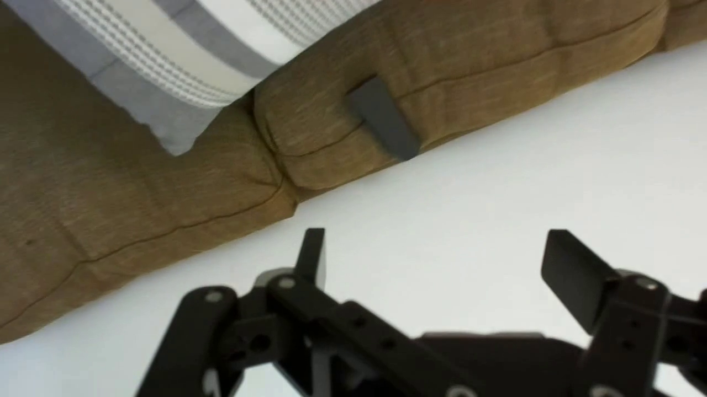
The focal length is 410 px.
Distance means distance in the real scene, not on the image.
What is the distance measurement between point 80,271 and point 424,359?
28.21 inches

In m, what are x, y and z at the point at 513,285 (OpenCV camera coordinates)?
(0.286, 0.155, 0.737)

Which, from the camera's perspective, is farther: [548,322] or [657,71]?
[548,322]

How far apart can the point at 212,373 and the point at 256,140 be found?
1.614 feet

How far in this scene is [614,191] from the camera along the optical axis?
69.2 centimetres

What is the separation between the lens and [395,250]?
771 mm

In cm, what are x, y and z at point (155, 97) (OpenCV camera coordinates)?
(-15.6, -8.0, 31.4)

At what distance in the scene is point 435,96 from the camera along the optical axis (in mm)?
531

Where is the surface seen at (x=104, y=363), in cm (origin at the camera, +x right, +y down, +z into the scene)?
(-52.1, 34.0, 84.0)

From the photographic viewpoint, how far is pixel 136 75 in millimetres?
295

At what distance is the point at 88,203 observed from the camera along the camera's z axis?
0.554 meters

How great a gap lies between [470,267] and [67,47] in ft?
2.182

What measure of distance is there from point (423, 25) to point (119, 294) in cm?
74.8

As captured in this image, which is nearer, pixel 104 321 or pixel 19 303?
pixel 19 303

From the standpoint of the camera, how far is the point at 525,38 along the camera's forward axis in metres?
0.487

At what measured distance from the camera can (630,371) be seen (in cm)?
7.4

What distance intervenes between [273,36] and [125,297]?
0.717 metres

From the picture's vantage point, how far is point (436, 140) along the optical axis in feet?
2.059

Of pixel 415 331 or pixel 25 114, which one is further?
pixel 415 331

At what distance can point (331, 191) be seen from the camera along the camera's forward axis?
2.488ft

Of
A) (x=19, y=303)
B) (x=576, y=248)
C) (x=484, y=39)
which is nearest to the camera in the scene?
(x=576, y=248)

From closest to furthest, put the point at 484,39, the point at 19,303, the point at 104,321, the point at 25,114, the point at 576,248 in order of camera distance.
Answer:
the point at 576,248
the point at 484,39
the point at 25,114
the point at 19,303
the point at 104,321

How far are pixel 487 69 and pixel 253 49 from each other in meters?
0.324
